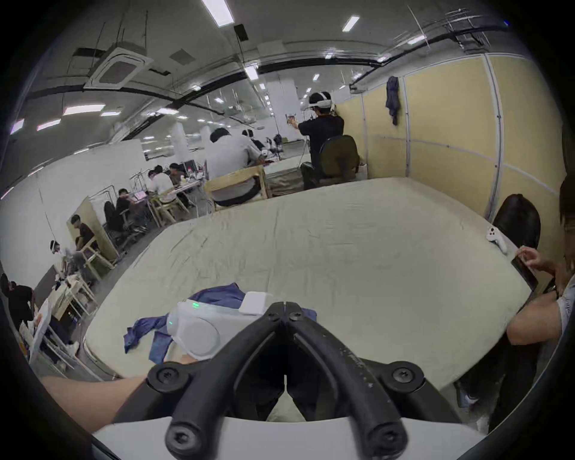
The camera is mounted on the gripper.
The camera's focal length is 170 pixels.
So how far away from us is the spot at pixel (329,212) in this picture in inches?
31.2

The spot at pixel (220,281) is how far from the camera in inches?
21.1

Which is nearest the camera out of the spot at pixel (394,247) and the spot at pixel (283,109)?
spot at pixel (394,247)

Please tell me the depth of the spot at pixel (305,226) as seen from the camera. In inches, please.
28.7

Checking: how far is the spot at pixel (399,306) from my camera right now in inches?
12.5

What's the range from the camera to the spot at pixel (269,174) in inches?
79.8

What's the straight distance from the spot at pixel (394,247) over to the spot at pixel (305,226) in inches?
14.7

